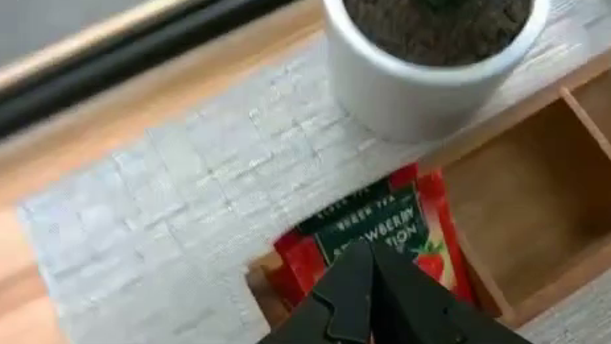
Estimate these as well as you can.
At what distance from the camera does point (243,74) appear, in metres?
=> around 0.257m
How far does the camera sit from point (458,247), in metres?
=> around 0.171m
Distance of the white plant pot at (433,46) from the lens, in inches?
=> around 6.8in
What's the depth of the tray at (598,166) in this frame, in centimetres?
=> around 18.3cm
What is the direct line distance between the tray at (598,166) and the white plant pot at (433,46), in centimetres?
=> around 9.4cm
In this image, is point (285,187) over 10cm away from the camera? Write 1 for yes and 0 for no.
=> 1
